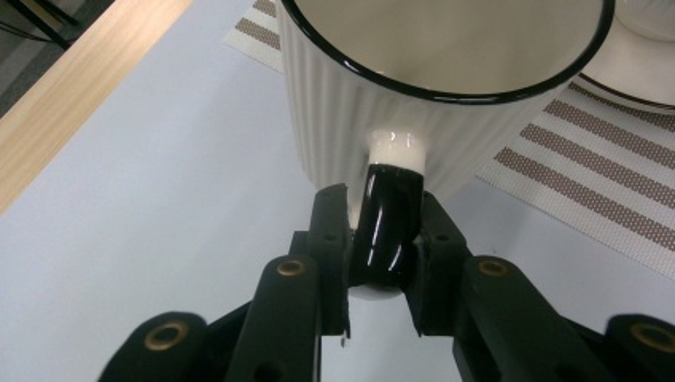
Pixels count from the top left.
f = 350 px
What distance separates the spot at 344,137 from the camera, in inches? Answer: The spot at 344,137 sits about 3.3 inches away.
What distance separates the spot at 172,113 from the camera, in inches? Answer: The spot at 172,113 sits about 9.8 inches away.
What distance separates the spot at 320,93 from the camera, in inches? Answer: The spot at 320,93 sits about 3.0 inches away.
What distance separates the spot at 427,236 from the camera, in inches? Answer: The spot at 427,236 sits about 3.0 inches away.
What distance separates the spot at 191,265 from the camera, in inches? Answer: The spot at 191,265 sits about 8.4 inches away.
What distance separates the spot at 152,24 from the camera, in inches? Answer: The spot at 152,24 sits about 11.9 inches away.
